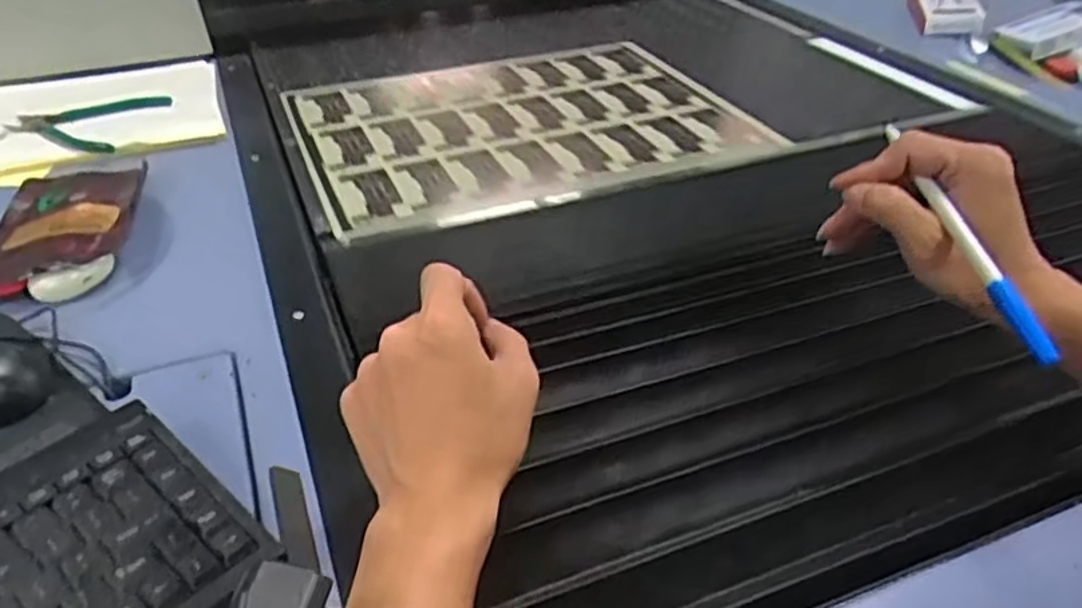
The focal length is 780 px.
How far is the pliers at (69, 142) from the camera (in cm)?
79.1
